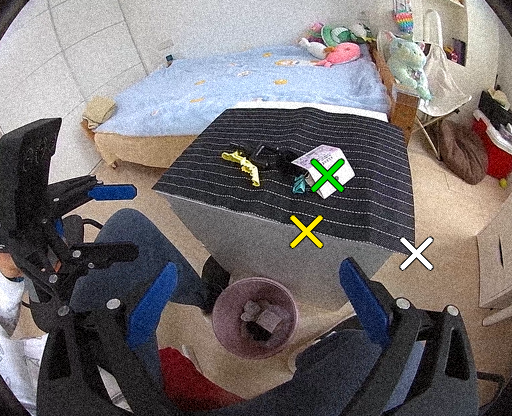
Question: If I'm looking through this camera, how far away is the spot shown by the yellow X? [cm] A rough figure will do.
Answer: 24 cm

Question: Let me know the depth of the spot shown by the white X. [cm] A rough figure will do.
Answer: 59 cm

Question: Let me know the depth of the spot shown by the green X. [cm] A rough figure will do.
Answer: 26 cm

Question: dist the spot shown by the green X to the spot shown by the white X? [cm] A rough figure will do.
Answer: 66 cm

